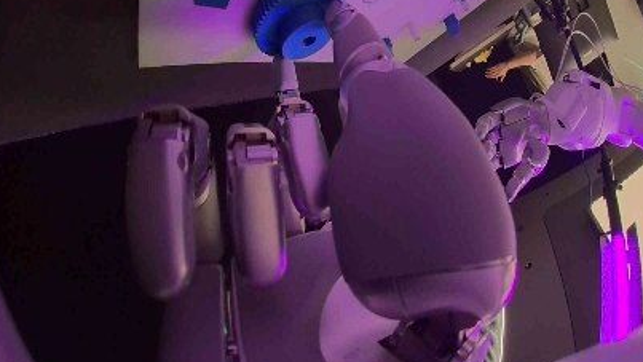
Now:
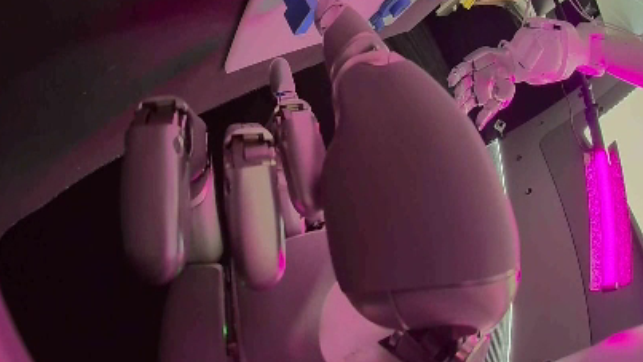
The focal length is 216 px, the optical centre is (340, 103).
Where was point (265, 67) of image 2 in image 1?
[220, 78]
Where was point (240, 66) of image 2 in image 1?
[166, 62]
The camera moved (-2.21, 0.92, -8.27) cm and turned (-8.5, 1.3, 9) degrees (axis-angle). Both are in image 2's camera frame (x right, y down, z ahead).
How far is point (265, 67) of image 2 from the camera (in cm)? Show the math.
Same point in image 1: (220, 78)
Lens distortion: too large to triangulate
Depth by eye ≈ 24.6 cm
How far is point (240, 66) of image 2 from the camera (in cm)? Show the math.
Same point in image 1: (166, 62)
Lens distortion: too large to triangulate
Depth by eye ≈ 18.6 cm
